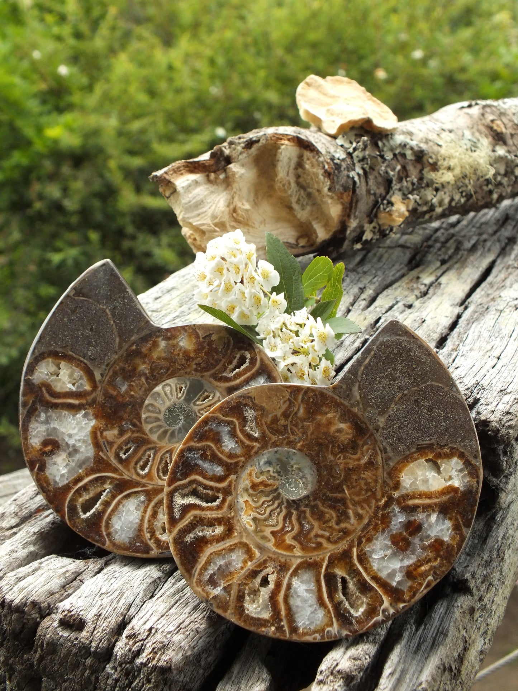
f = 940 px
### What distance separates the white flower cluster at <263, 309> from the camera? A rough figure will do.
Measured from the camera, the white flower cluster at <263, 309> is 0.35 metres away.

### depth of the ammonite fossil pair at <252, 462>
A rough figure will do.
The estimated depth of the ammonite fossil pair at <252, 462> from the camera is 0.32 metres.

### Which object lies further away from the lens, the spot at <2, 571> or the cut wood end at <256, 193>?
Between the cut wood end at <256, 193> and the spot at <2, 571>, the one that lies farther from the camera is the cut wood end at <256, 193>.

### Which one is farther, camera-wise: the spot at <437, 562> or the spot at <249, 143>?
Comparing how far the spot at <437, 562> and the spot at <249, 143> are from the camera, the farther is the spot at <249, 143>.

